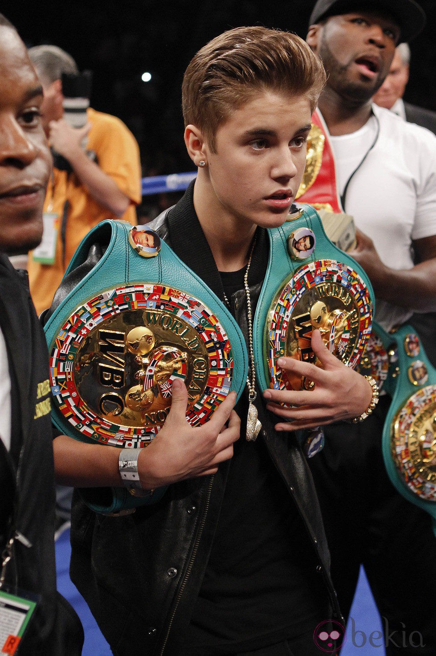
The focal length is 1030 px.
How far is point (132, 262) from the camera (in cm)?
174.1
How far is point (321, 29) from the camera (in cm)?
238.1
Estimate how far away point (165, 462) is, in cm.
169.3
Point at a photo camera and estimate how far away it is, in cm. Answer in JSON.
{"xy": [74, 110], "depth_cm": 317.7}
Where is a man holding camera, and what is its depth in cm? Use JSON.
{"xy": [78, 169], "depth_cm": 313.0}
